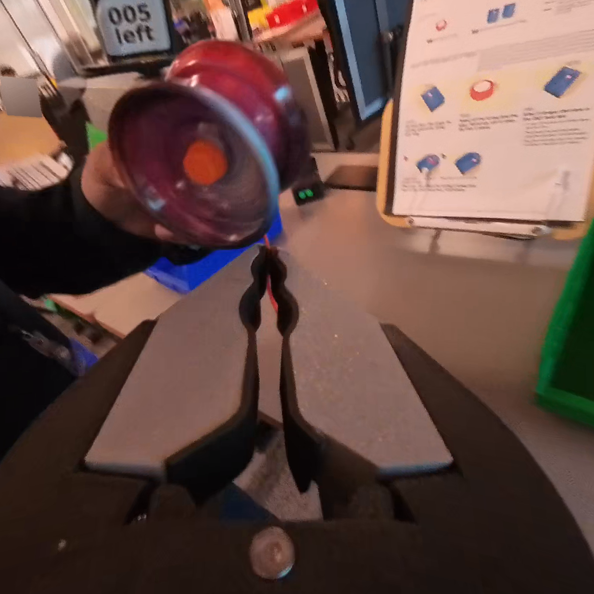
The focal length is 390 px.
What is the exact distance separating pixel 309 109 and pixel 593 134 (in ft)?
2.647

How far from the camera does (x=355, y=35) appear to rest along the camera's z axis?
89.6 centimetres

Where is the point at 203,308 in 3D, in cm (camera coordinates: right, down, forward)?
(-2.5, 0.3, 9.9)

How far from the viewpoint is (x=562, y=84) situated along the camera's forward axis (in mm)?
569

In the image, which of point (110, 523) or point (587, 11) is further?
point (587, 11)

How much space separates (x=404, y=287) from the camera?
0.676 meters

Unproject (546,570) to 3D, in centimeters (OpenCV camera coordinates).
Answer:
(3.3, 3.6, 5.5)

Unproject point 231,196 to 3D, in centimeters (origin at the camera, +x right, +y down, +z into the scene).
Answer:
(-2.1, -3.2, 12.0)

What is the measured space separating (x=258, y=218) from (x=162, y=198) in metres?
0.033

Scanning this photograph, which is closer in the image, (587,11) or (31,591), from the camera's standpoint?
(31,591)

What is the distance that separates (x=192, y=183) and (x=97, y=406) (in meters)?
0.076

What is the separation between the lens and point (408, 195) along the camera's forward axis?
28.34 inches

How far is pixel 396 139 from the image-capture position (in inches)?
27.80

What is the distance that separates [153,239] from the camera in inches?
12.48

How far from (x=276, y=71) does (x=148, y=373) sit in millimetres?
88

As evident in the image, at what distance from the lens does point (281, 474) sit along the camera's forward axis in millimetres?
1300

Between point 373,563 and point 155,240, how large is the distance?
0.314 meters

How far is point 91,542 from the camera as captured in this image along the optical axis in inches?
1.96

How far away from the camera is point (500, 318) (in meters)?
0.585

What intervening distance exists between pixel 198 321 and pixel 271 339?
0.581m
